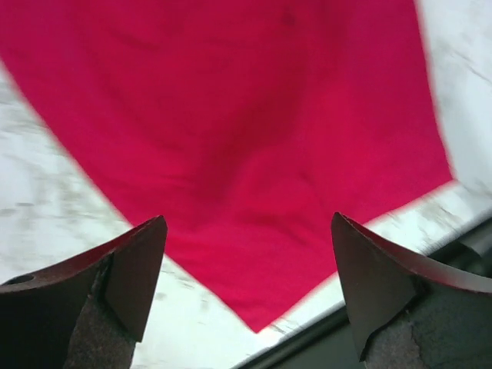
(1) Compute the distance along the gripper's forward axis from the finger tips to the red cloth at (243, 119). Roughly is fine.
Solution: about 17 centimetres
